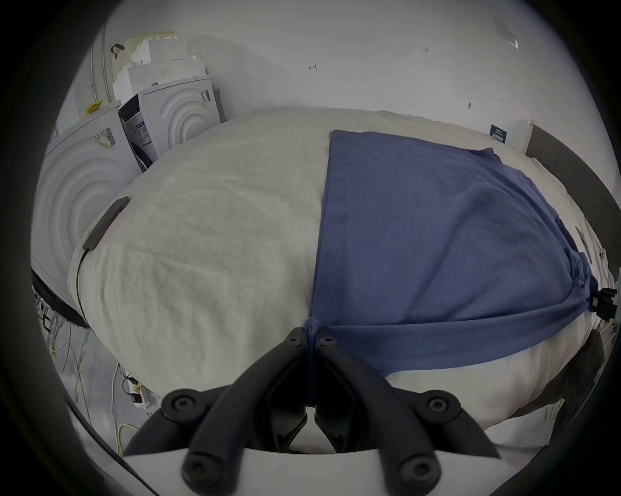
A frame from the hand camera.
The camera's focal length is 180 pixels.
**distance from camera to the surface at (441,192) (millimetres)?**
About 206 millimetres

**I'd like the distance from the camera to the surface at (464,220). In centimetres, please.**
About 17.5 centimetres

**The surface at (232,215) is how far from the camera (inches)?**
About 7.8 inches

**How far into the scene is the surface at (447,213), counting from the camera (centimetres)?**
About 18.2 centimetres

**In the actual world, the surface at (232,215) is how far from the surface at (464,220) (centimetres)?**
About 28.4 centimetres

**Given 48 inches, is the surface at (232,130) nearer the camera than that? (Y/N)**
Y

